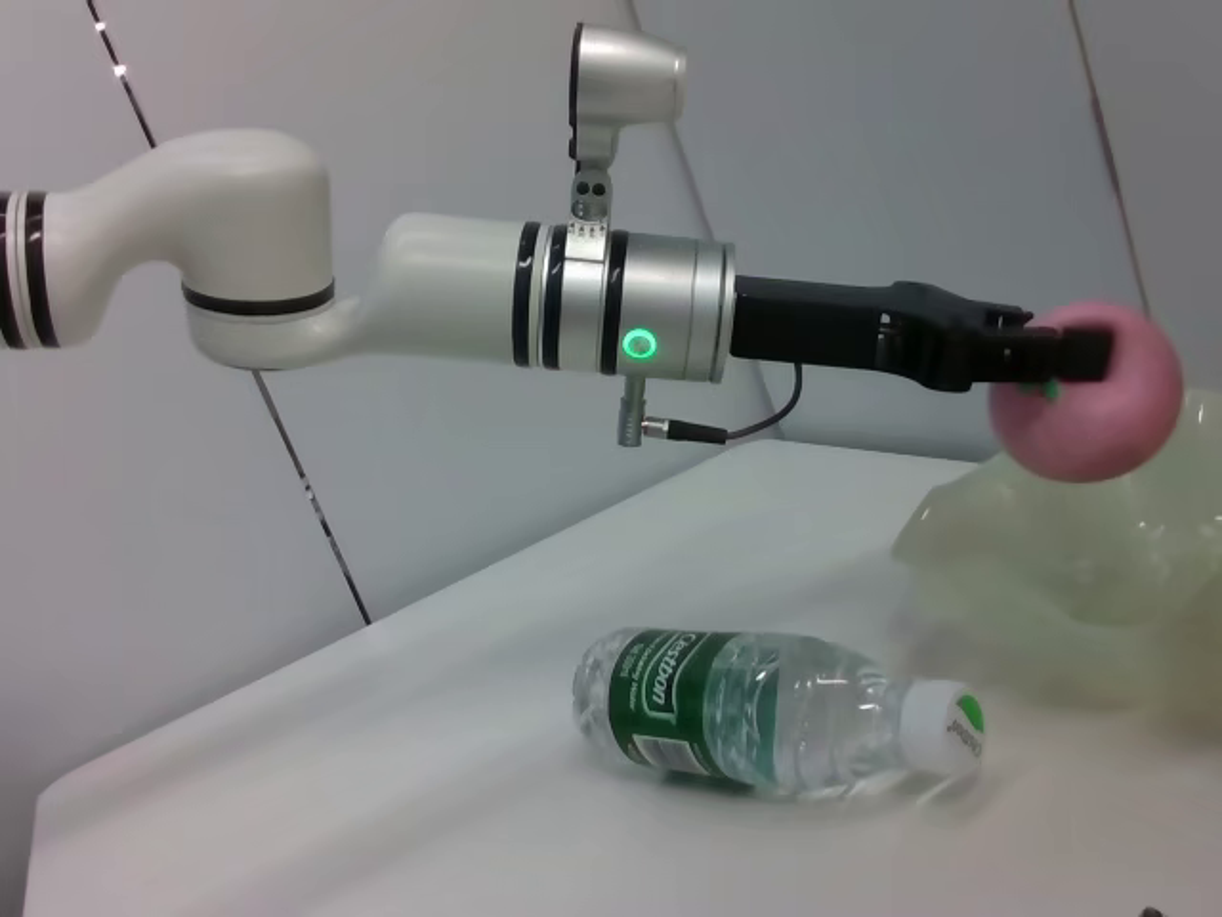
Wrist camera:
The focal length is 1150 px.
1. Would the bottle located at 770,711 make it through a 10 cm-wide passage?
Yes
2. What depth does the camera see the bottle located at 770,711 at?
43.8 cm
